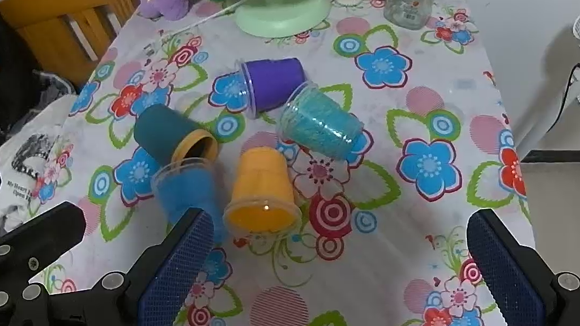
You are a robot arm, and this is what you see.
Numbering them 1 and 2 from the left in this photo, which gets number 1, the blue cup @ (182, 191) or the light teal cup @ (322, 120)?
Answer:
the blue cup
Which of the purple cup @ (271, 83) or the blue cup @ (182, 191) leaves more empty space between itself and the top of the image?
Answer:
the blue cup
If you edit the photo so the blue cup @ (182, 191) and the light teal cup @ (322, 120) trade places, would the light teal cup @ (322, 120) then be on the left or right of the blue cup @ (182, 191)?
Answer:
left
